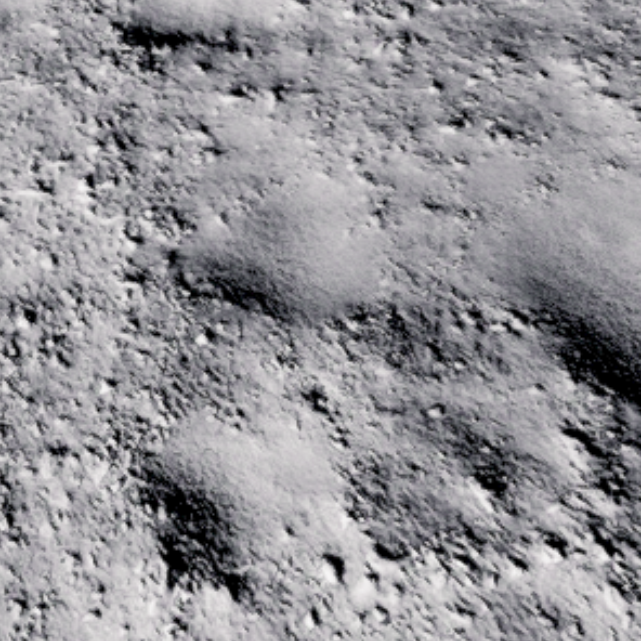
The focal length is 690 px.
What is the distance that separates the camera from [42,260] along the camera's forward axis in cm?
364

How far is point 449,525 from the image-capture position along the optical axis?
9.08 feet

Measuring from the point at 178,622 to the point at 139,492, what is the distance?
57cm

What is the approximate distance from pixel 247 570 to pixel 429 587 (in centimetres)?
71

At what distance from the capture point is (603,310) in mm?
3229

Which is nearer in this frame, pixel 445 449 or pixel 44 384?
pixel 445 449

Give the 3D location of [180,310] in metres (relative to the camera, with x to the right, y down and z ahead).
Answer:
(-0.70, -0.05, 3.40)

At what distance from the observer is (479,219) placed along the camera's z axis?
357 cm

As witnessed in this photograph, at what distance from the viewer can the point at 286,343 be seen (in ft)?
10.7

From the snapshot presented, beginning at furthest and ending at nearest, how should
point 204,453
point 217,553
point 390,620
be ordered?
point 204,453
point 217,553
point 390,620

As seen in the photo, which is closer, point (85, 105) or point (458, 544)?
point (458, 544)

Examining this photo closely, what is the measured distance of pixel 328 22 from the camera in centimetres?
457

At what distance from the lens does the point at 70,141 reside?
411 centimetres

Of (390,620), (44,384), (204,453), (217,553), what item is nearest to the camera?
(390,620)

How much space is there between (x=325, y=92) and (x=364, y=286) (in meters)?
1.48

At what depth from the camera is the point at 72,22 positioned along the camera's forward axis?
4.77 metres

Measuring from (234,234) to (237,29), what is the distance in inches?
70.5

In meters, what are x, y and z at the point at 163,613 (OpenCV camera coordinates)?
(-0.63, 1.16, 2.67)

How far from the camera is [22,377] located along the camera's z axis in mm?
3279

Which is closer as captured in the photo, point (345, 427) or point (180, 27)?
point (345, 427)

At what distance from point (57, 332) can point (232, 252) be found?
0.98 meters

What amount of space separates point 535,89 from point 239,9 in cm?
204

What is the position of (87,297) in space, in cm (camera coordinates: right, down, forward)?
(-121, -12, 349)
